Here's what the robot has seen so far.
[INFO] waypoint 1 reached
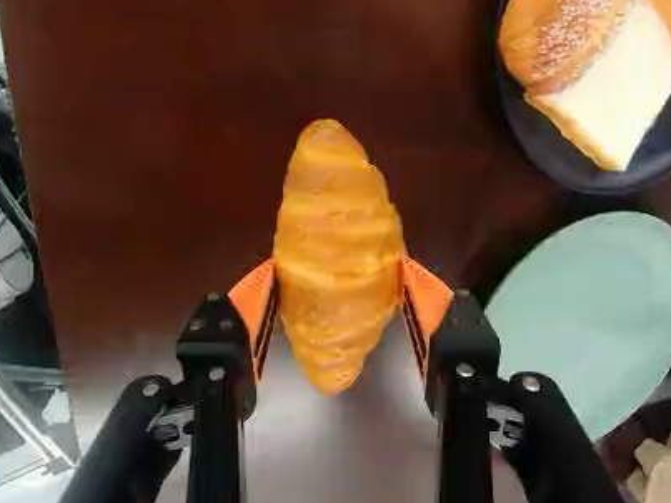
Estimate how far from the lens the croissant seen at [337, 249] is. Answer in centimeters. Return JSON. {"value_cm": 17.1}
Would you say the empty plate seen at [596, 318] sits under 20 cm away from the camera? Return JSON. {"value": false}
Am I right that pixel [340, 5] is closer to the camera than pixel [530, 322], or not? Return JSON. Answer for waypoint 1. {"value": true}
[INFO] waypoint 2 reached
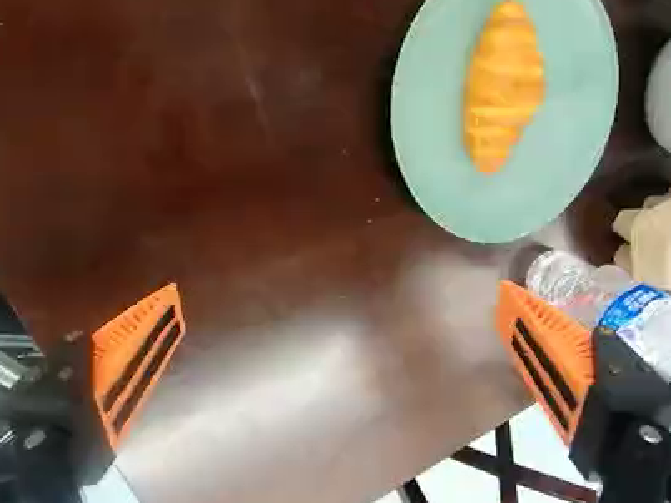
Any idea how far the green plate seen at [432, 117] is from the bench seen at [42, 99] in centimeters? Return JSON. {"value_cm": 29.1}
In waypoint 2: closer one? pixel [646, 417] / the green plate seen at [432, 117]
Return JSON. {"value": "pixel [646, 417]"}
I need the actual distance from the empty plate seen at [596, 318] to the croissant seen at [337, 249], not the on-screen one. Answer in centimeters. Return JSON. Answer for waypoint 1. {"value_cm": 34.7}
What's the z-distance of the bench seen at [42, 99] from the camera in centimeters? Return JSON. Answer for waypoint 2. {"value_cm": 24.6}
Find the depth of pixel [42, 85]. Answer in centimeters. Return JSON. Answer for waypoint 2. {"value_cm": 24.4}
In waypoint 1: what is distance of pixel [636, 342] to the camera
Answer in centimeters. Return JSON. {"value_cm": 42.3}
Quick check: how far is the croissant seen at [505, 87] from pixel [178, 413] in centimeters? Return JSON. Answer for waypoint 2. {"value_cm": 38.7}
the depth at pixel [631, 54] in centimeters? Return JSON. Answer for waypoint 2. {"value_cm": 41.2}
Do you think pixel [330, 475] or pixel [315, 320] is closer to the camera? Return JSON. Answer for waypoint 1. {"value": "pixel [315, 320]"}
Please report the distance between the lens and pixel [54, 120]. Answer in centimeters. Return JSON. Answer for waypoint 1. {"value_cm": 21.9}
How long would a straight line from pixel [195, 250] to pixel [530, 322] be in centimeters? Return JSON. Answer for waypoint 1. {"value_cm": 29.9}
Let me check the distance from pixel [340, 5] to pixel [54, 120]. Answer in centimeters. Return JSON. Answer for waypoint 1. {"value_cm": 18.2}
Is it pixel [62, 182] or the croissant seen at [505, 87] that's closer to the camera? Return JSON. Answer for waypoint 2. {"value": "pixel [62, 182]"}
